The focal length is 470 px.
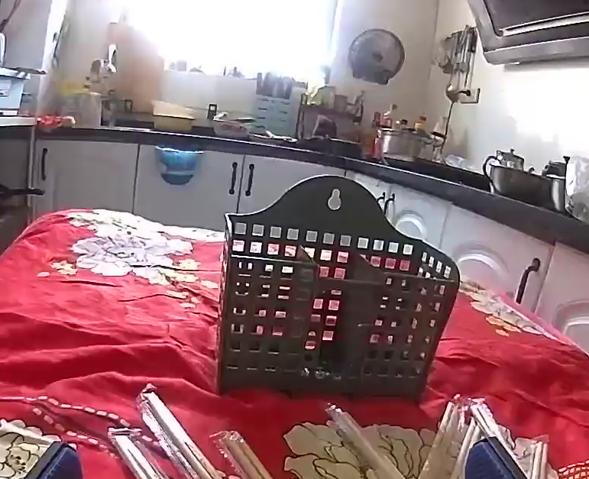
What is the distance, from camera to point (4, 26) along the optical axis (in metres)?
1.661

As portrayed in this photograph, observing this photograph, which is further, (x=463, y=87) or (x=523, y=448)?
(x=463, y=87)

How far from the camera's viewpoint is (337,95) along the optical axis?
231.2cm

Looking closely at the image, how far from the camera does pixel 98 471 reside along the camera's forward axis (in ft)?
0.720

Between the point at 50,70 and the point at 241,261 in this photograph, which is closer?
the point at 241,261

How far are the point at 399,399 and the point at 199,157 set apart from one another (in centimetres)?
151.6

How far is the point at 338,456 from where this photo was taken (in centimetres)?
27.0

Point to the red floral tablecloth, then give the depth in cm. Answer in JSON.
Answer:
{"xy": [85, 325], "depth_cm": 37.9}

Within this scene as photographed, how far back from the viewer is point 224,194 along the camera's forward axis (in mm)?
1824

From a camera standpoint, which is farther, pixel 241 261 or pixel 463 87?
pixel 463 87

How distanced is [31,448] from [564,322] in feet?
2.555

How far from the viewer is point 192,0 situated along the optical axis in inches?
87.32

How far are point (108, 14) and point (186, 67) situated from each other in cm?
50.8

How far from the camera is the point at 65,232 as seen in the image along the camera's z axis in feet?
2.051

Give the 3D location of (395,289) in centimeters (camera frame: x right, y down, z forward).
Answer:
(7.4, 3.5, 33.9)

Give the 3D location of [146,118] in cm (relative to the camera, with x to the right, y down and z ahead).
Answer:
(-68.3, -58.9, 210.9)

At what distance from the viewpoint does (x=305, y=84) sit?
233.5 cm

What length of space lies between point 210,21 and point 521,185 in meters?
1.846
